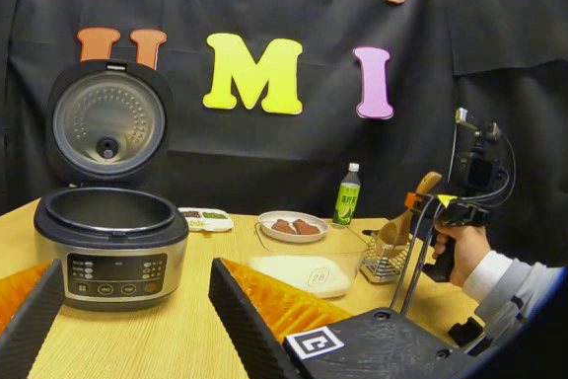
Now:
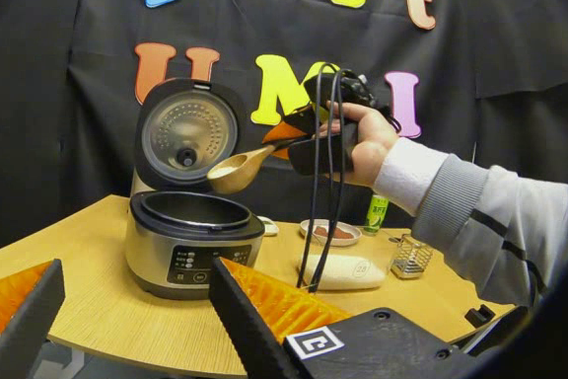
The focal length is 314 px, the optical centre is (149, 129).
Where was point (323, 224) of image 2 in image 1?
[286, 216]
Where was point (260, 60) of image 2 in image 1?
[212, 40]
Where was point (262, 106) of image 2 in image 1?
[215, 88]
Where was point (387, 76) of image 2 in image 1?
[355, 52]
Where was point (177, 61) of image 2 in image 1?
[121, 45]
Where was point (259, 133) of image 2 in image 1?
[212, 118]
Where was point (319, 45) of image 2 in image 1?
[278, 22]
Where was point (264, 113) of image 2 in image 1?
[218, 96]
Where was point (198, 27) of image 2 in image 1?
[145, 8]
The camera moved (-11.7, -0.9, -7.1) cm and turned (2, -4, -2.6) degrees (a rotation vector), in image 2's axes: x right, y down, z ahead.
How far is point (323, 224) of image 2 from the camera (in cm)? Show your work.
Same point in image 1: (286, 216)
Lens distortion: too large to triangulate
Depth by eye ≈ 87.2 cm
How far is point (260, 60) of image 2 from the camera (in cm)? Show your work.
Same point in image 1: (212, 40)
Lens distortion: too large to triangulate
Depth by eye ≈ 113.7 cm
